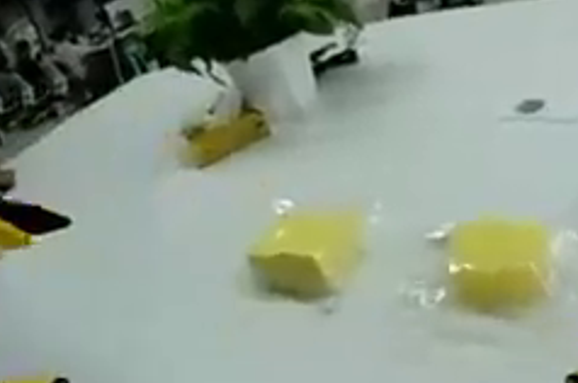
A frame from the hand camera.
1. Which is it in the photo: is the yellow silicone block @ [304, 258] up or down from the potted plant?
down
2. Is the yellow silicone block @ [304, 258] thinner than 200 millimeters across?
yes
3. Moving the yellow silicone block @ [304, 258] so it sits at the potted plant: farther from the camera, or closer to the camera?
farther
